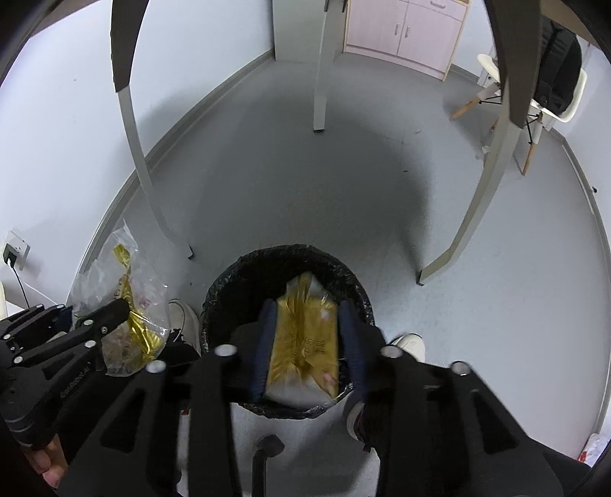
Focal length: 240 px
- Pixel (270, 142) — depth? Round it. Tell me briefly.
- Estimated at 0.81 meters.
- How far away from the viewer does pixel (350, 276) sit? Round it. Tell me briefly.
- It's 0.34 meters away.
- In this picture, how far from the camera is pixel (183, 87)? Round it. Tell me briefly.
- 0.73 meters or so.
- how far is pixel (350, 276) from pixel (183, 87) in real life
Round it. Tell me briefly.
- Just about 1.03 meters.
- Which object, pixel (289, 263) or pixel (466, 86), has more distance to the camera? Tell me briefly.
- My answer is pixel (466, 86).
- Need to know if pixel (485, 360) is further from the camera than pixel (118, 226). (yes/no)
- No
